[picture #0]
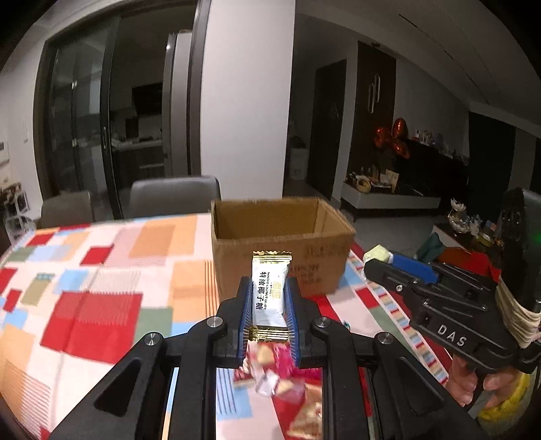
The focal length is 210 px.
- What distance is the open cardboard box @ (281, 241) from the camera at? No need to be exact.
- 12 inches
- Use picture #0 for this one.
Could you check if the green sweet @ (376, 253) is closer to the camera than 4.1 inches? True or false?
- false
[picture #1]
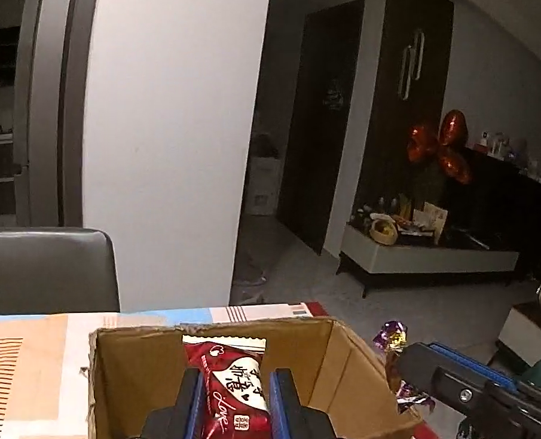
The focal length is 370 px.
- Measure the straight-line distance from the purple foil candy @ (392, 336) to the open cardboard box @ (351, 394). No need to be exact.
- 7 inches
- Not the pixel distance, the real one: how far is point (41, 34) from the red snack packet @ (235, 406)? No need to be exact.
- 61 inches
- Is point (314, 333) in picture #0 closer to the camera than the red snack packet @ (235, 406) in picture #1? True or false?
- true
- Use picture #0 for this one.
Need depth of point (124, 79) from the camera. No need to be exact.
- 84 inches
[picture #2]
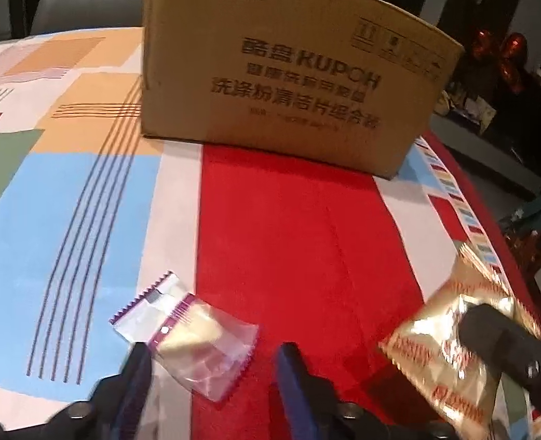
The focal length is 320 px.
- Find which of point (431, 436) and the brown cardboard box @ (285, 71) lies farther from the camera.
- the brown cardboard box @ (285, 71)
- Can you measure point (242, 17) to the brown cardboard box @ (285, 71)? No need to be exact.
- 2 inches
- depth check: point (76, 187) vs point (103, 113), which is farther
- point (103, 113)
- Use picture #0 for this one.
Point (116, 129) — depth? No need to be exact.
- 106 inches
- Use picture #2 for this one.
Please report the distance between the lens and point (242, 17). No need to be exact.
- 7 inches
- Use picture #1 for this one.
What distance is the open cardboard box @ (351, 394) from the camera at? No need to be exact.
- 12 inches
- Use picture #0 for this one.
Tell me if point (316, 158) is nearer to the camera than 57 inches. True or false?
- false
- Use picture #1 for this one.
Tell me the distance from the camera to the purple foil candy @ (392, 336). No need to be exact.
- 7 inches
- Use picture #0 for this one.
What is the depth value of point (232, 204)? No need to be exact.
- 16 inches
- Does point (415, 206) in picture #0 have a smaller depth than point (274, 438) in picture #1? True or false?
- false
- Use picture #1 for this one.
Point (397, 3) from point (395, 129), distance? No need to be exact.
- 37 inches
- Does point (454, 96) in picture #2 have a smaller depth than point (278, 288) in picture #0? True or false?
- false
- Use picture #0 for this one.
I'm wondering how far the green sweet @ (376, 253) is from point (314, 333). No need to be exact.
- 5 inches
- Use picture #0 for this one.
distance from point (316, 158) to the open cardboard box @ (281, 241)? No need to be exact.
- 129 inches
